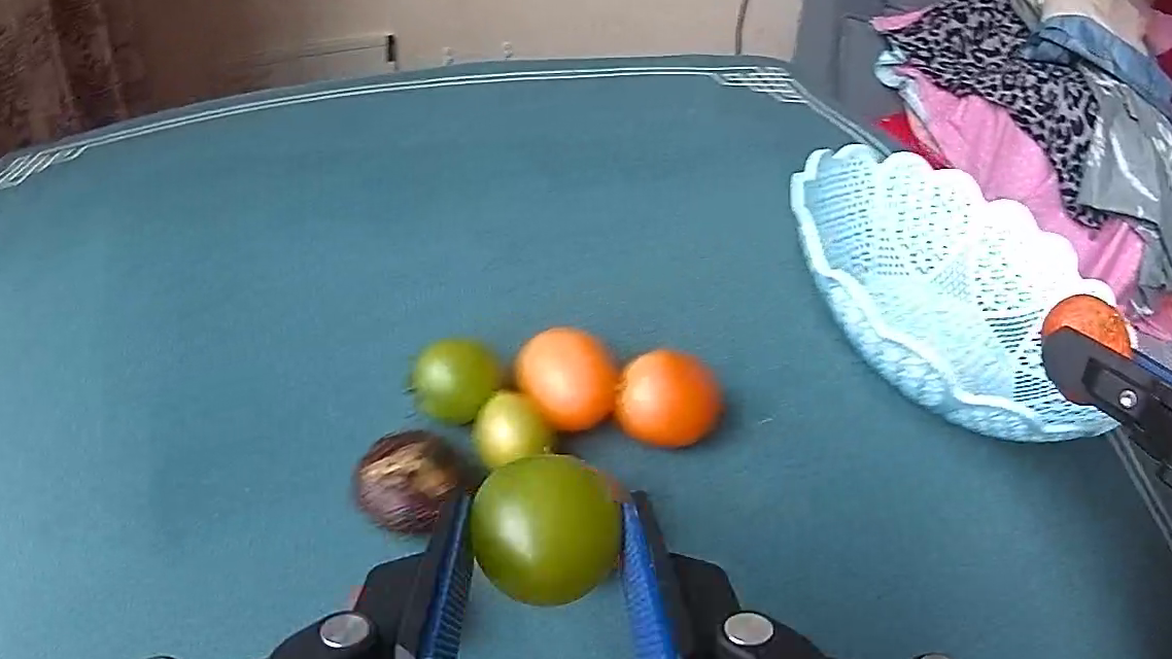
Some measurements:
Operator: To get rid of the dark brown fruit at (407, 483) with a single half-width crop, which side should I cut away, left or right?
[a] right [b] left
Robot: b
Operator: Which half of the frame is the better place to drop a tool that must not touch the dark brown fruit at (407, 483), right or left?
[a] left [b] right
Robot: b
